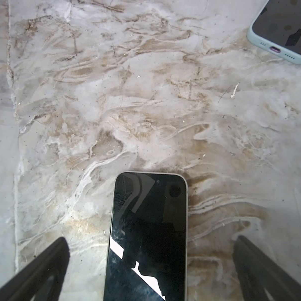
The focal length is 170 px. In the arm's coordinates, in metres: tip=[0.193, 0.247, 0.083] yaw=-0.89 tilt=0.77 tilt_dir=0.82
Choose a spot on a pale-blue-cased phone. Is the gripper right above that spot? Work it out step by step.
Pale-blue-cased phone: pixel (292, 28)
Going straight down, the gripper lands at: (159, 229)
Gap right in the picture ≈ 0.149 m
Gap up in the picture ≈ 0.190 m
Picture right, in the arm's axes = (cos(yaw), sin(yaw)) = (cos(-0.89), sin(-0.89)) = (0.629, -0.777)
Picture up, in the arm's axes = (-sin(yaw), cos(yaw)) = (0.777, 0.629)
Move = gap right × picture right + gap up × picture up = 0.149 × (0.629, -0.777) + 0.190 × (0.777, 0.629) = (0.241, 0.004) m
New position = tip + move = (0.193, 0.247) + (0.241, 0.004) = (0.434, 0.251) m
Length of the move = √(0.241² + 0.004²) = 0.241 m
Lined up (within 0.02 m)? 0.241 ≥ 0.02, so no
